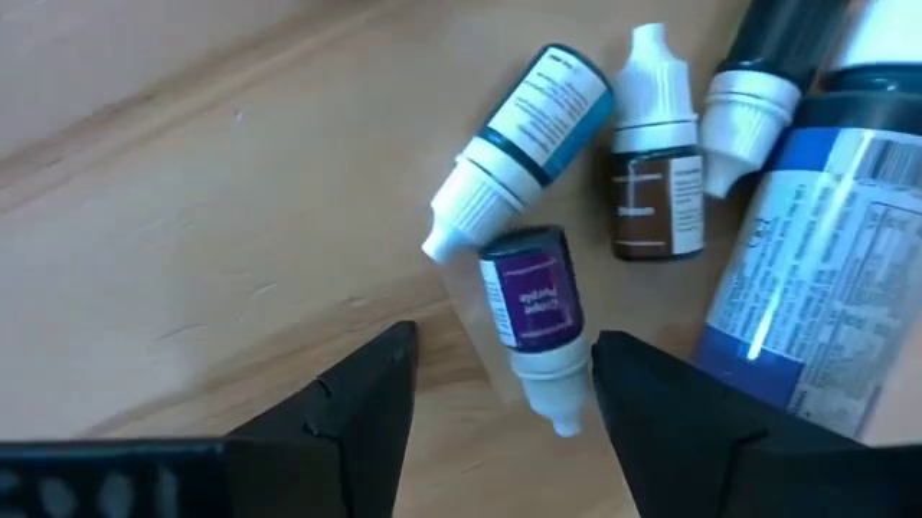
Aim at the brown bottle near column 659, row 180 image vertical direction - up
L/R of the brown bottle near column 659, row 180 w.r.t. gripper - right
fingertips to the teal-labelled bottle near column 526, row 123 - right by 0.2 centimeters, up by 5.0 centimeters, forward by 0.2 centimeters
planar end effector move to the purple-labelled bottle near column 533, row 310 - right by 0.4 centimeters, up by 1.3 centimeters
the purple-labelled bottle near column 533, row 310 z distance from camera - 9.8 centimeters
